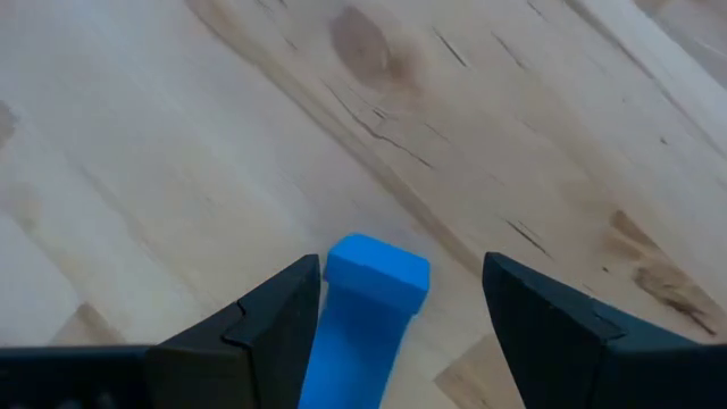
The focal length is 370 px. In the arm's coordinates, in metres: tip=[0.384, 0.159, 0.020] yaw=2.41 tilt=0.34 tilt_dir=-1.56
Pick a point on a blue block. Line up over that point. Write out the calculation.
Blue block: pixel (377, 274)
Where the gripper would land: (409, 260)
Error right in the picture ≈ -0.009 m
Error up in the picture ≈ -0.002 m
Picture right, in the arm's axes = (cos(yaw), sin(yaw)) = (cos(2.41), sin(2.41)) = (-0.744, 0.668)
Picture up, in the arm's axes = (-sin(yaw), cos(yaw)) = (-0.668, -0.744)
Move = error right × picture right + error up × picture up = -0.009 × (-0.744, 0.668) + (-0.002) × (-0.668, -0.744) = (0.008, -0.005) m
Target = tip + move = (0.384, 0.159) + (0.008, -0.005) = (0.392, 0.154) m
Distance to move = √(0.008² + (-0.005)²) = 0.009 m
Lined up before the move (within 0.02 m)? 0.009 < 0.02, so yes
